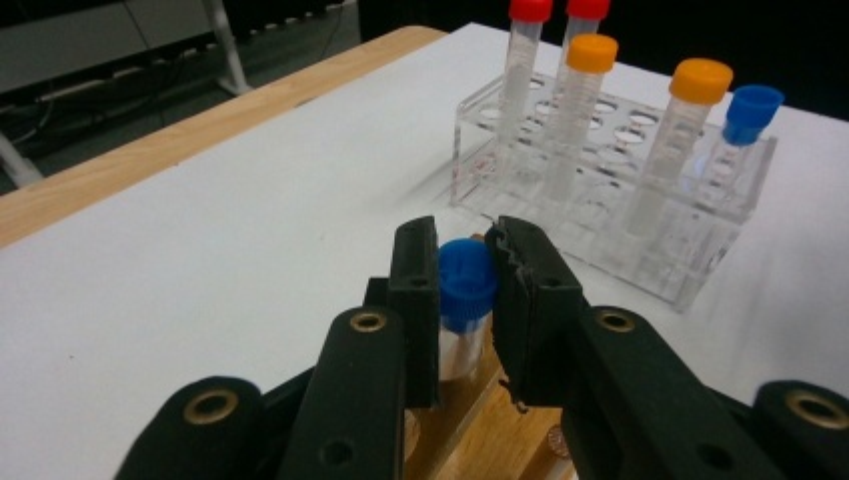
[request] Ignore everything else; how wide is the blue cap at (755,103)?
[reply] That'd be about 0.015 metres.
